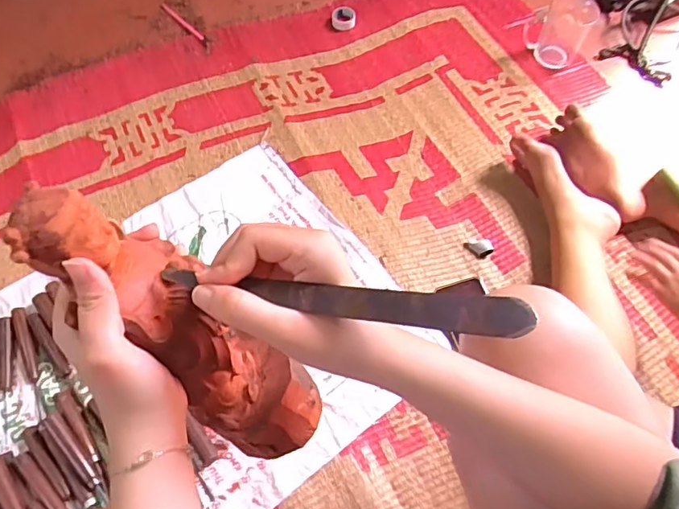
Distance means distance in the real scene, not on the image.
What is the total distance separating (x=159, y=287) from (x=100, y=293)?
0.042m

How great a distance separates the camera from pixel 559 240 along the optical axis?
30.18 inches

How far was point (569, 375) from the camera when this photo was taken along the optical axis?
369 mm

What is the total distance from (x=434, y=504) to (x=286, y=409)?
0.375 meters

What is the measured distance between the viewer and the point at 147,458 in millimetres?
280

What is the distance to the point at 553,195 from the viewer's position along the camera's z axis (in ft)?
2.569

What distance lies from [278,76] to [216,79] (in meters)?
0.117

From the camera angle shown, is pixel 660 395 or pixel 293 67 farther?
pixel 293 67

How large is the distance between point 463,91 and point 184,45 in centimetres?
53.6

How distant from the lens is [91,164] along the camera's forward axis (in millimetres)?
870

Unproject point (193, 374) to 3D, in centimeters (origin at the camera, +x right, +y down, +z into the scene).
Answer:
(-9.1, 7.5, 32.0)

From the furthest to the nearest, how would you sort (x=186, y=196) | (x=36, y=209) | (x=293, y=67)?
(x=293, y=67), (x=186, y=196), (x=36, y=209)

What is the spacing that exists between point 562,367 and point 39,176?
842mm

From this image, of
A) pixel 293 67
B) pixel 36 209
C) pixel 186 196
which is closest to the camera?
pixel 36 209

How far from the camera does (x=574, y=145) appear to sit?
2.714ft

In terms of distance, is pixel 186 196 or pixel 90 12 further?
pixel 90 12

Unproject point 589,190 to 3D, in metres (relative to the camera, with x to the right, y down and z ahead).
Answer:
(0.391, -0.100, 0.822)

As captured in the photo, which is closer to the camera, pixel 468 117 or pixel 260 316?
pixel 260 316

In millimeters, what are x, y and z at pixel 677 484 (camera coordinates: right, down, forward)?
(184, 125, 289)

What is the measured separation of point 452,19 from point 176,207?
0.645 m

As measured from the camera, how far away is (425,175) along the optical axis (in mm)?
861

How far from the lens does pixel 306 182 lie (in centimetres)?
85.1

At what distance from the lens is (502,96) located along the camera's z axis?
92.7cm
